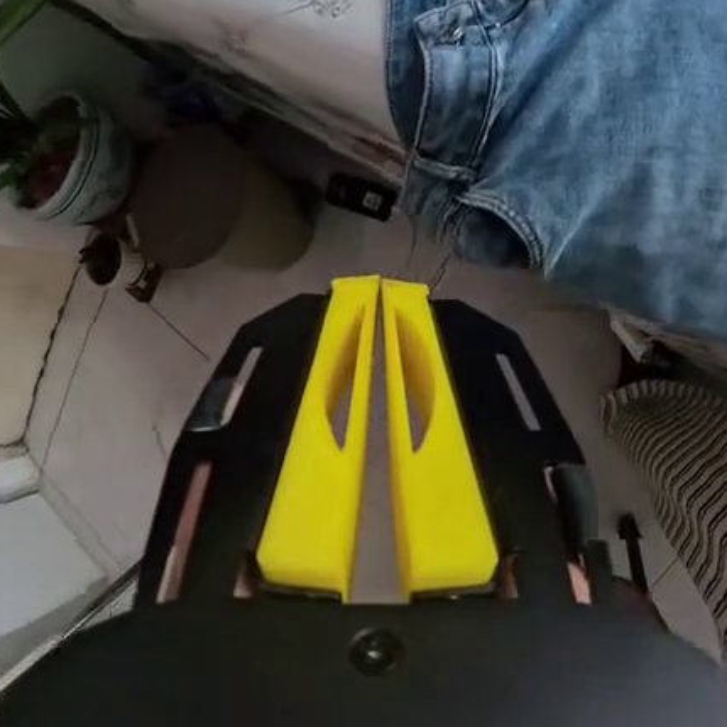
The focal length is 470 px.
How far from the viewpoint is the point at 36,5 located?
41.0 centimetres

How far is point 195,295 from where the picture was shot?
1.26 m

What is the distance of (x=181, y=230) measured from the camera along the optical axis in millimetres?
814

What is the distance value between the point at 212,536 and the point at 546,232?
228 mm

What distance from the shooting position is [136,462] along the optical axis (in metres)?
1.44

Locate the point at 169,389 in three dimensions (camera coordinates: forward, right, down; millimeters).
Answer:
(1343, -568, 89)

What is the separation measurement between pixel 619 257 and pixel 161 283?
4.281 ft

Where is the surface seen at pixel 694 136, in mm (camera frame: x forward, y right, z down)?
(187, 171, -111)

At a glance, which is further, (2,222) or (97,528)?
(97,528)

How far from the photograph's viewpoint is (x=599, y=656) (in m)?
0.05

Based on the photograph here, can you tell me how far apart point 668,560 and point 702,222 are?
3.532ft

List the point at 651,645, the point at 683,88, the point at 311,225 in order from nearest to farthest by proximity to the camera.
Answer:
the point at 651,645 → the point at 683,88 → the point at 311,225

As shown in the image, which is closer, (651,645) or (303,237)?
(651,645)

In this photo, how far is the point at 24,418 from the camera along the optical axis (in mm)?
1613

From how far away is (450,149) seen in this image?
0.26 metres

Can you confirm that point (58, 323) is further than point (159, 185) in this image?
Yes

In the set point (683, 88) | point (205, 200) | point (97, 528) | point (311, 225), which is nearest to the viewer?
point (683, 88)

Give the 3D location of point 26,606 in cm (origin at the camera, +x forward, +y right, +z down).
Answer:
(128.4, -113.1, 86.5)

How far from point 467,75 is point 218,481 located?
0.25 meters

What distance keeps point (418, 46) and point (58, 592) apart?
1929mm

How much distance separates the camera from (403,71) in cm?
26.3

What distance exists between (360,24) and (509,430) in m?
0.30

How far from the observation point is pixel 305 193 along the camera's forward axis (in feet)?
3.59
